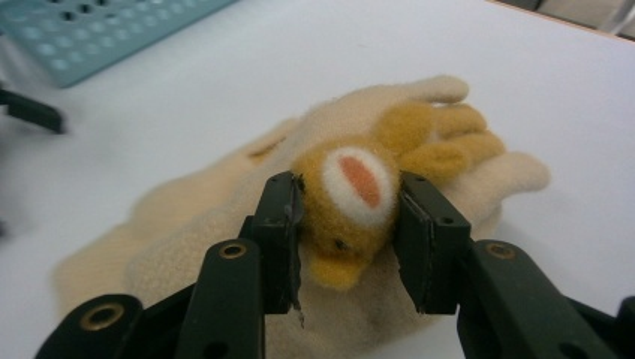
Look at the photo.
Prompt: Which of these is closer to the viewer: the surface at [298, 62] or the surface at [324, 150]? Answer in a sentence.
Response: The surface at [324, 150] is closest.

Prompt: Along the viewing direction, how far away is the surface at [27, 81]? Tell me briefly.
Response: About 31.5 cm from the camera.

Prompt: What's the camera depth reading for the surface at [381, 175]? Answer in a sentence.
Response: It's roughly 9.7 cm from the lens.

